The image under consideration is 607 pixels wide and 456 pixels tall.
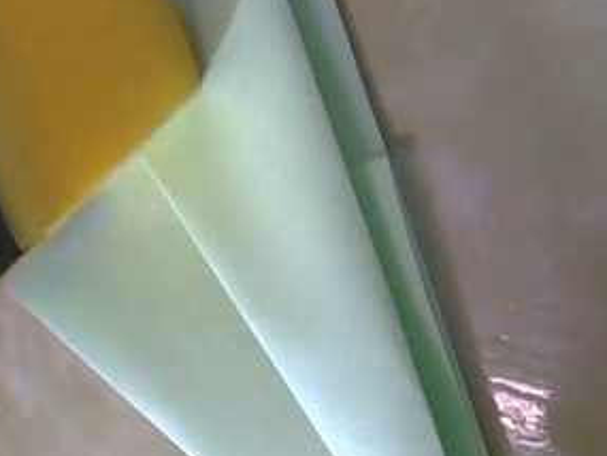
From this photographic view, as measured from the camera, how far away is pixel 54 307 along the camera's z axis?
168mm

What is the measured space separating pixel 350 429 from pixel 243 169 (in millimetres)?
42

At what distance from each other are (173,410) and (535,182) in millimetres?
82

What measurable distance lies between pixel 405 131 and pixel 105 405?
9.2cm

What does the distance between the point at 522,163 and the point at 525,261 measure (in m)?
0.011

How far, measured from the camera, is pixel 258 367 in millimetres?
133

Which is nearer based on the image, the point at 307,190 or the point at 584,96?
the point at 584,96

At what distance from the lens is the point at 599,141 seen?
0.092 m

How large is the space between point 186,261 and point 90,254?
0.027 m

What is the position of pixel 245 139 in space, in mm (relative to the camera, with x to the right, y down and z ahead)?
(-9, -13, 124)

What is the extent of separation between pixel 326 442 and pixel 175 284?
0.124 ft

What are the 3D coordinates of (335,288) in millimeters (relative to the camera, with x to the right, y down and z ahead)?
(4, 9, 119)

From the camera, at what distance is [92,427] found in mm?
170

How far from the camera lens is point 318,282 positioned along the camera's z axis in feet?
0.396

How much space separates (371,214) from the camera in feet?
0.370

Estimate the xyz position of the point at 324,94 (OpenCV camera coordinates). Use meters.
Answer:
(0.003, -0.017, 0.113)

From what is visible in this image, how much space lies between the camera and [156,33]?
0.390 ft

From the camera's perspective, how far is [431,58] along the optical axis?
0.336 feet

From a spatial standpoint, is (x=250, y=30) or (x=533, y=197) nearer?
(x=533, y=197)

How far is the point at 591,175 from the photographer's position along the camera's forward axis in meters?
0.093

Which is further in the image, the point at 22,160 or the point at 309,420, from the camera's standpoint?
the point at 309,420
